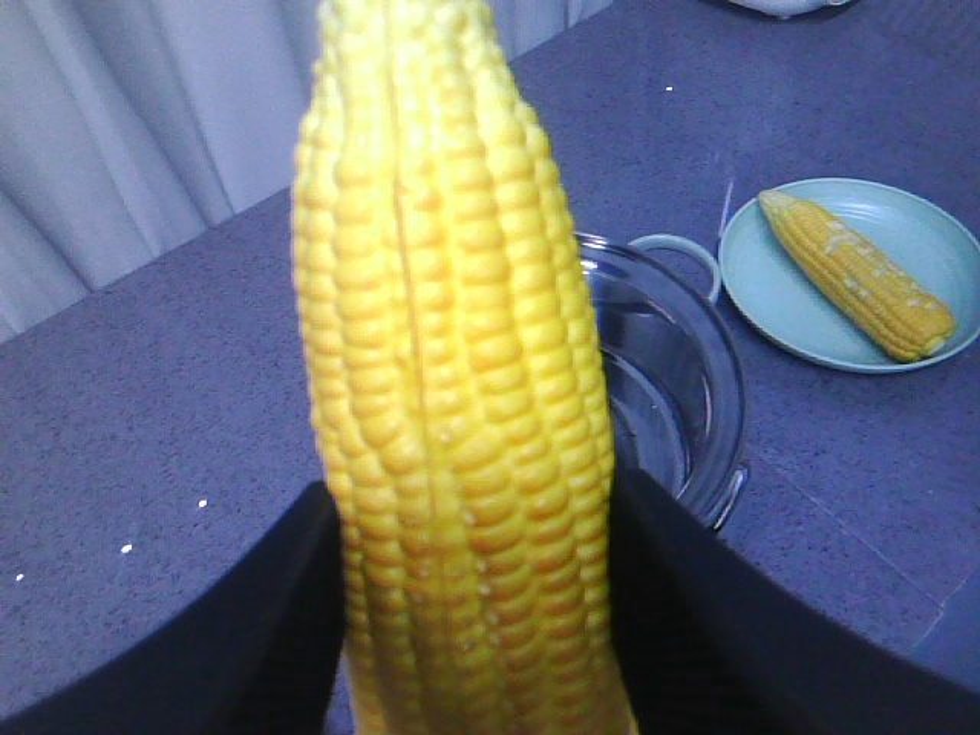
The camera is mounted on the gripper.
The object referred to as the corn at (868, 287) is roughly 18.3 cm long.
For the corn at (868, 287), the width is 4.9 cm.
